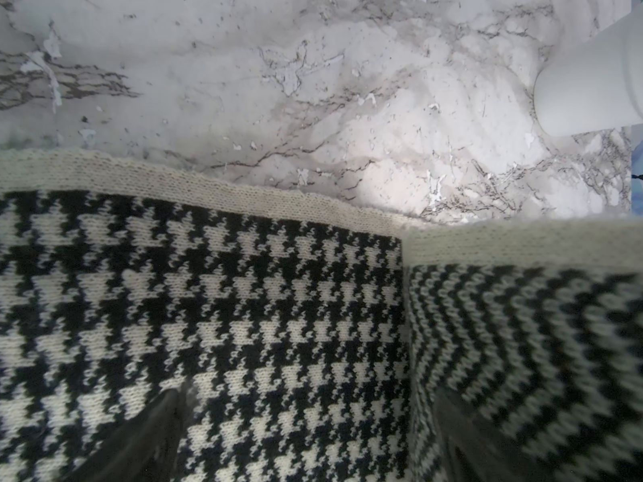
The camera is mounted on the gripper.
please estimate depth for pixel (25, 316)
[cm] 11.4 cm.
How much distance separates the camera from pixel (136, 189)? [cm] 13.3 cm.
What's the range from the camera to pixel (398, 236)? [cm] 20.6 cm.
please estimate depth for pixel (620, 37)
[cm] 23.2 cm.
Does pixel (88, 160) appear closer to the camera than pixel (520, 208) in this picture? Yes.
Depth of pixel (8, 147) from the viewer? [cm] 11.4 cm.
How far does pixel (398, 236) sit from pixel (620, 37)? [cm] 23.2 cm.
